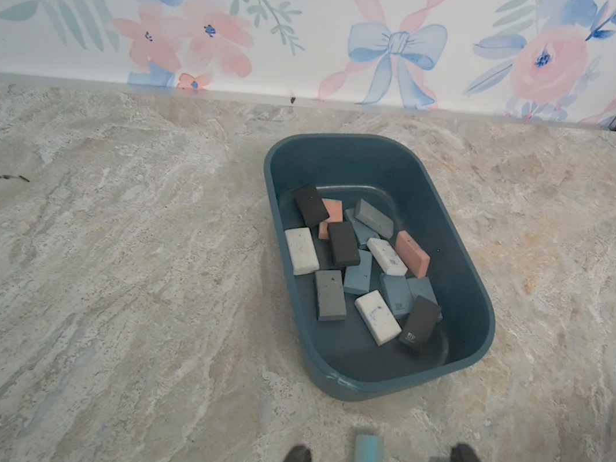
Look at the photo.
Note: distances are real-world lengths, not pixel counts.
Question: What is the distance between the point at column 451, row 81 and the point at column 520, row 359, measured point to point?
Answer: 41.0 cm

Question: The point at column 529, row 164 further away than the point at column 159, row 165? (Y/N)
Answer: Y

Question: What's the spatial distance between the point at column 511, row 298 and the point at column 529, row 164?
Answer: 24.9 cm

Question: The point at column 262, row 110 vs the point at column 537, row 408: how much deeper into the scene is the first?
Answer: 18.9 cm

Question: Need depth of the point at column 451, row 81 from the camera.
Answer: 58.1 cm

